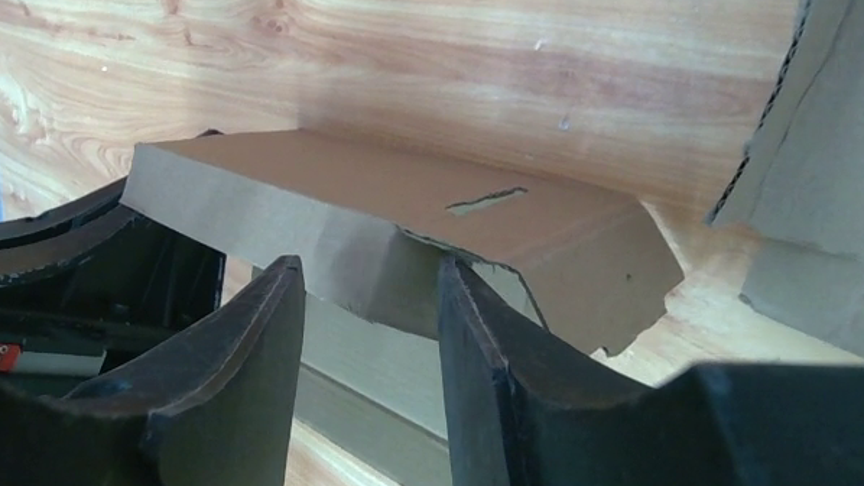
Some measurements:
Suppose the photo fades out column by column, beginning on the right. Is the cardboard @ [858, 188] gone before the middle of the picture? yes
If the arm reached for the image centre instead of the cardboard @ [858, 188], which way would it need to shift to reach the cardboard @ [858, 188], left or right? right
